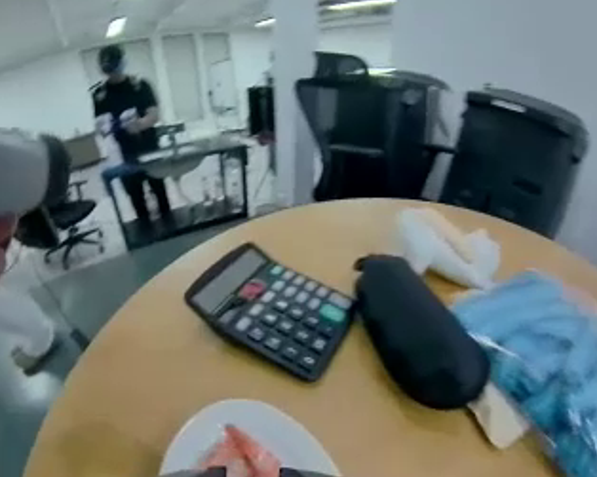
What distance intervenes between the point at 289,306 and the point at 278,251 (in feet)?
0.465

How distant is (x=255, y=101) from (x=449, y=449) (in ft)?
9.759

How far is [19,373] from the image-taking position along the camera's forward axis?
3.019 feet

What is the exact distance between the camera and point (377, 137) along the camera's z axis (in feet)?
5.331

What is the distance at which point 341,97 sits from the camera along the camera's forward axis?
147.9cm

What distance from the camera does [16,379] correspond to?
887 mm

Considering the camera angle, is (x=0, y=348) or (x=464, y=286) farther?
(x=0, y=348)

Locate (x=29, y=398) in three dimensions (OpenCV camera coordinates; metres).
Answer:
(-1.226, 0.641, 0.817)

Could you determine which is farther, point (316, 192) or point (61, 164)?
point (316, 192)

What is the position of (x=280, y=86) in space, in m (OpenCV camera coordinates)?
(-0.106, -1.104, 2.090)

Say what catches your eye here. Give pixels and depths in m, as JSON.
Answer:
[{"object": "shrimp", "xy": [246, 462], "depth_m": 0.151}]

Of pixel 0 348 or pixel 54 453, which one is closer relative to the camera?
pixel 54 453

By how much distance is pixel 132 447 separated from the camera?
0.502ft

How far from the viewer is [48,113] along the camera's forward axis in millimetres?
3724

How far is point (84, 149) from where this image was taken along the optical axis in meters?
3.970

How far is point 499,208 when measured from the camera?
1.276 metres

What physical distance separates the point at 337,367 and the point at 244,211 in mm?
2200

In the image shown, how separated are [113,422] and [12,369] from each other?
1.576 meters
